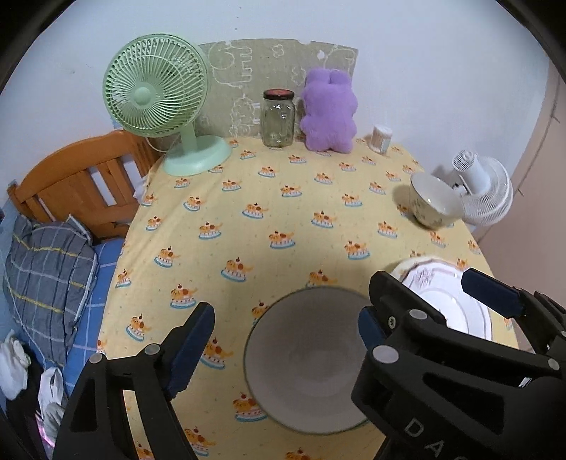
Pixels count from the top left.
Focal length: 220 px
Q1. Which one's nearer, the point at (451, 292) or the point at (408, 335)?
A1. the point at (408, 335)

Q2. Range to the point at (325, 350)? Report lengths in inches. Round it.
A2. approximately 7 inches

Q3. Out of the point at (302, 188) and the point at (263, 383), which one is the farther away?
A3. the point at (302, 188)

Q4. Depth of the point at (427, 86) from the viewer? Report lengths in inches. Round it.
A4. approximately 16 inches

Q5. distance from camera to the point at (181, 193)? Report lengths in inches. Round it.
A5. approximately 15 inches

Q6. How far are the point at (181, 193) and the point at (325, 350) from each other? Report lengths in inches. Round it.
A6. approximately 15 inches

